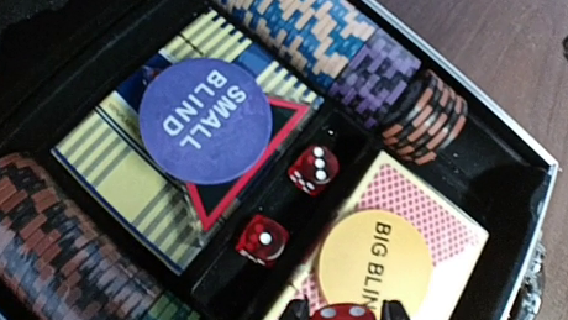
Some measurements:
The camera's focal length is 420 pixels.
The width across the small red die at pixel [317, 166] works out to two centimetres.
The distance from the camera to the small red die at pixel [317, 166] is seventeen centimetres.
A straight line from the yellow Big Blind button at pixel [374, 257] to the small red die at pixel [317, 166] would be four centimetres long.
